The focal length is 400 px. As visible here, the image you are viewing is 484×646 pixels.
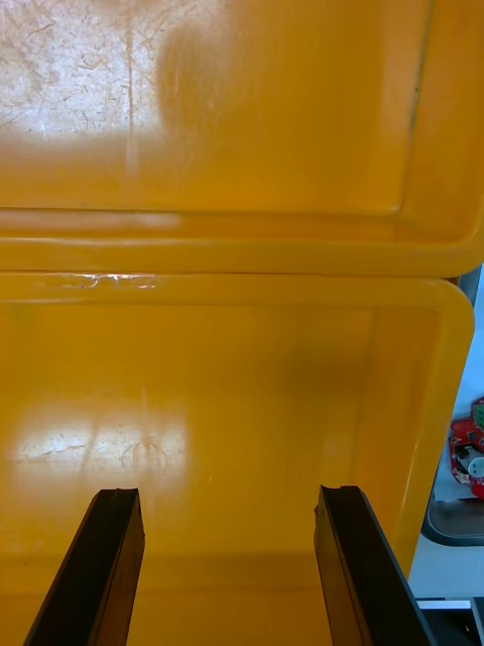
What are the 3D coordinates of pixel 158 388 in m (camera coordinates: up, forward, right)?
(-0.049, 0.261, -0.048)

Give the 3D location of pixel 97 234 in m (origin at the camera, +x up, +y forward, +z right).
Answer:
(0.034, 0.172, -0.059)

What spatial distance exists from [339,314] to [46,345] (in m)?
0.185

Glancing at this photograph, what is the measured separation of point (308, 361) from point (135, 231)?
0.461 feet

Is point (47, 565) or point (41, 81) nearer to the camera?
point (41, 81)

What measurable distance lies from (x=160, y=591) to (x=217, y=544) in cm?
6.8

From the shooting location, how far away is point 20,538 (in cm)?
29.9

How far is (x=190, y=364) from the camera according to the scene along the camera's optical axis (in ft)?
0.841

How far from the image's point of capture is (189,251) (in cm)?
16.8

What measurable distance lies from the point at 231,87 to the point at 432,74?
10.3 centimetres

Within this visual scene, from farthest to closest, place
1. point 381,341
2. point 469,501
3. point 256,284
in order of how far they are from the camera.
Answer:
point 469,501 > point 381,341 > point 256,284

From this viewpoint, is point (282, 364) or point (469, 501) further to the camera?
point (469, 501)

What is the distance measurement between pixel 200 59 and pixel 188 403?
0.660 ft

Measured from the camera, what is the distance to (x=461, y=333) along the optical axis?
0.608 feet

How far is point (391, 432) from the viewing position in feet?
0.758

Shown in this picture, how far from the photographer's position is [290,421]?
27.4 centimetres

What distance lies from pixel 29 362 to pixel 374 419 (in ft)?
0.737

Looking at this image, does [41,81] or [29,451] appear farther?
[29,451]

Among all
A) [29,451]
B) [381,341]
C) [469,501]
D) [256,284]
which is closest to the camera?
[256,284]

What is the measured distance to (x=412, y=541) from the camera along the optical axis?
0.752 ft

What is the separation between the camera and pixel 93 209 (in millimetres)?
222

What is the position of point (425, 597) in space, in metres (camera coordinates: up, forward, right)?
(-0.247, 0.341, 0.168)

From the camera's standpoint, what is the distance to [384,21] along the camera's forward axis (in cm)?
19.8
